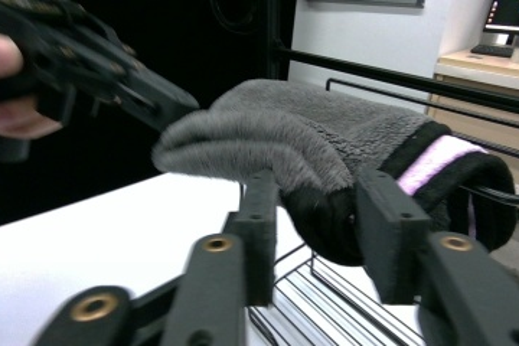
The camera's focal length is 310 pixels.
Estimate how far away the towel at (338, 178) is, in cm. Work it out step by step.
Real span ≈ 7.8 cm
Edges: (305, 241), (379, 103)
Apparent span = √((379 - 305)² + (241 - 103)²) = 157 px
Distance from the camera = focal length · real span / apparent span = 310 · 7.8 / 157 = 15.4 cm
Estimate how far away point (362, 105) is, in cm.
16.1
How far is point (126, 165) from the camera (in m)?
1.484
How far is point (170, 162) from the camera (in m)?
0.177
